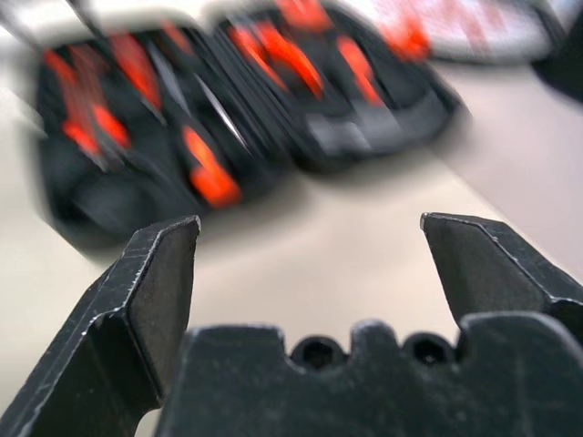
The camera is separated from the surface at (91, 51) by 31.0 centimeters.
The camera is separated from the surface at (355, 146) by 25.0 centimeters.
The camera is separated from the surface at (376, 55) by 32.8 centimeters.
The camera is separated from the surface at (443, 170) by 26.6 centimeters.
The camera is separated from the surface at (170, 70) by 30.4 centimeters.
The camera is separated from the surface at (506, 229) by 7.4 centimeters.
